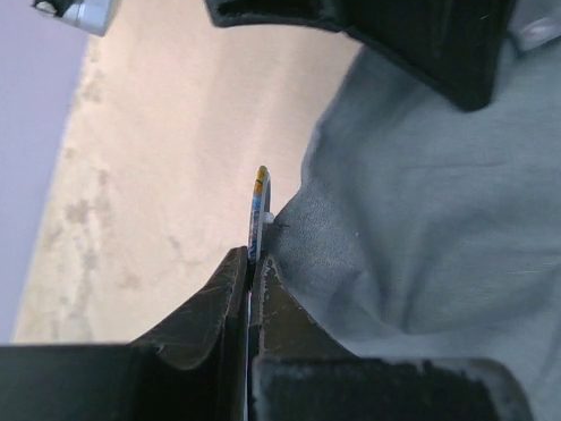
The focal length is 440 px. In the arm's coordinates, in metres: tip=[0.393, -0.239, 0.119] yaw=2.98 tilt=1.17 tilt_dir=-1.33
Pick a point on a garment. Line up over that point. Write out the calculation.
Garment: pixel (443, 232)
Going straight down, the gripper lands at: (331, 261)
Gap right in the image: about 0.036 m
Gap up in the image: about 0.012 m
Image right, in the arm's axes = (cos(yaw), sin(yaw)) = (cos(2.98), sin(2.98)) = (-0.987, 0.161)
Image up, in the arm's axes = (-sin(yaw), cos(yaw)) = (-0.161, -0.987)
Move = gap right * image right + gap up * image up = 0.036 * (-0.987, 0.161) + 0.012 * (-0.161, -0.987) = (-0.037, -0.006) m
New position = tip + move = (0.393, -0.239) + (-0.037, -0.006) = (0.356, -0.245) m
Length of the move = sqrt((-0.037)^2 + (-0.006)^2) = 0.037 m
Lined up before the move (within 0.02 m)? 0.037 >= 0.02, so no
